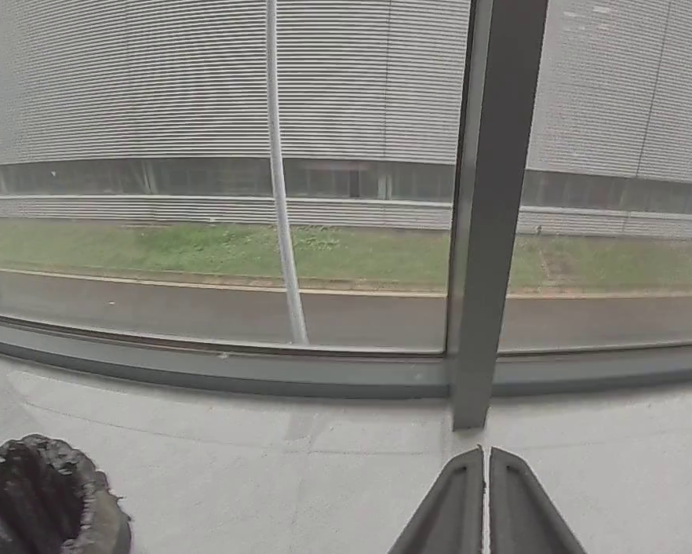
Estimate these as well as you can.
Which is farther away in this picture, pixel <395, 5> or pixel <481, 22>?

Pixel <395, 5>.

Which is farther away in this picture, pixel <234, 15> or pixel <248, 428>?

Pixel <248, 428>.

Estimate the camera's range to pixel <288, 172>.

70.6 centimetres.

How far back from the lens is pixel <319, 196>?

71.3 centimetres.

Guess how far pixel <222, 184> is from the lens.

73.7 centimetres.

